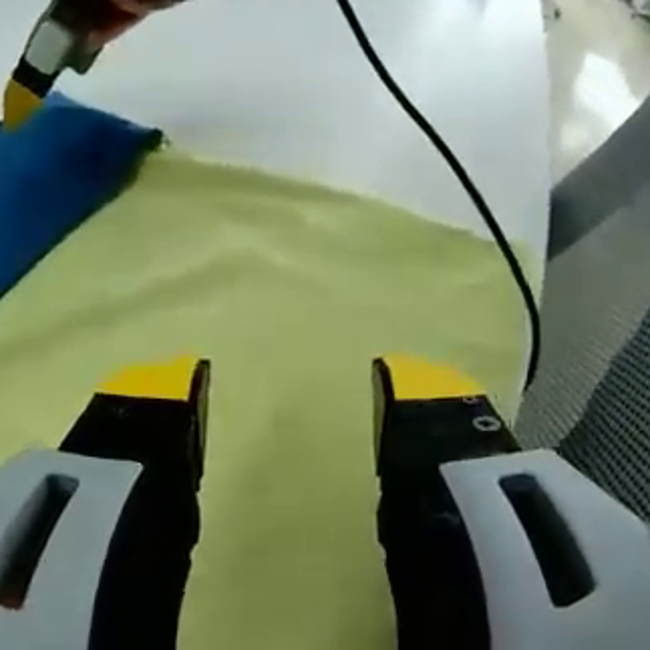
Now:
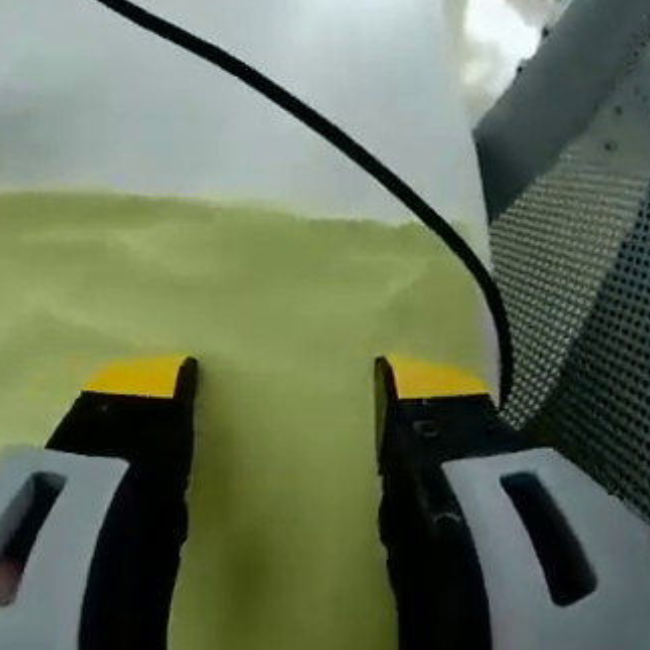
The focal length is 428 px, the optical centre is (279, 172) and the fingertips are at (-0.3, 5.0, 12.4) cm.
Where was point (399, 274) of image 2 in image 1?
[474, 274]
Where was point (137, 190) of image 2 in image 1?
[317, 180]
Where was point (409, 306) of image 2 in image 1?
[474, 309]
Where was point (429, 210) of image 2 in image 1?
[498, 230]
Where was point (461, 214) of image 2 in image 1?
[522, 237]
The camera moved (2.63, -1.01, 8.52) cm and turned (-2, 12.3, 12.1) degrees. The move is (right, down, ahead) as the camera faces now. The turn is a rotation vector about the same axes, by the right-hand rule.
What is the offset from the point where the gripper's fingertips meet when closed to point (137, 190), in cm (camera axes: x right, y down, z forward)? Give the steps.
Same point in image 1: (317, 180)
Lens distortion: small
Without the rotation = (317, 180) rotated by (2, -12.3, -12.1) degrees = (225, 167)
Parallax in x = 225 - 137 = 88 px
Pixels from centre = 225 - 279 = -54 px
Depth = (focal length * move right - pixels from centre * move ahead) / parallax = (428 * 2.63 - (-54) * 8.52) / 88 = (1125.64 - (-460.08)) / 88 = 1585.72 / 88 = 18.0 cm
Right of the camera ≈ -6.2 cm
Down from the camera ≈ 0.8 cm
From the fingertips = (right, down, depth) - fingertips = (-6.2, 0.8, 18.0) - (-0.3, 5.0, 12.4) = (-5.9, -4.2, 5.6) cm
Is that point where the fingertips would close? no
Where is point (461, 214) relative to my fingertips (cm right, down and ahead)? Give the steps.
Same point in image 1: (522, 237)
Lens distortion: too large to triangulate
Depth by eye ≈ 16.2 cm
Right of the camera ≈ 7.4 cm
Down from the camera ≈ 1.7 cm
From the fingertips = (right, down, depth) - fingertips = (7.4, 1.7, 16.2) - (-0.3, 5.0, 12.4) = (7.7, -3.3, 3.8) cm
Is that point where the fingertips would close? no
